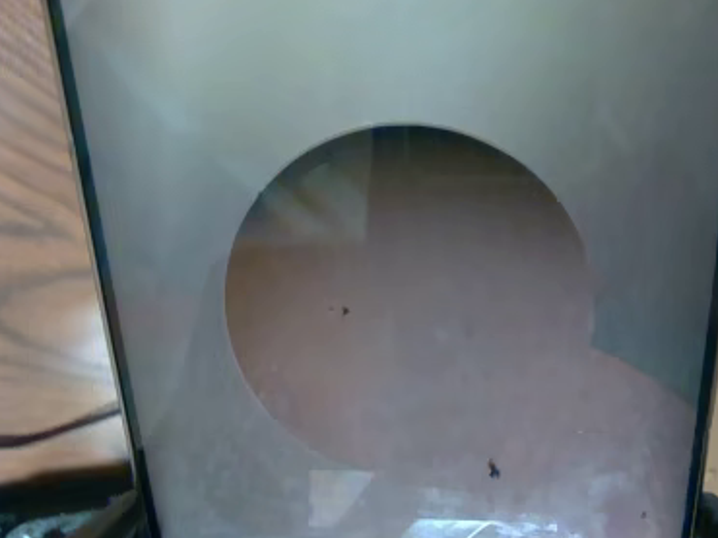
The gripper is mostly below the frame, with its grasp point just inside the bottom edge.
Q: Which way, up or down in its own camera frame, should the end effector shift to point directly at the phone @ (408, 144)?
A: Up, as the camera sees it.
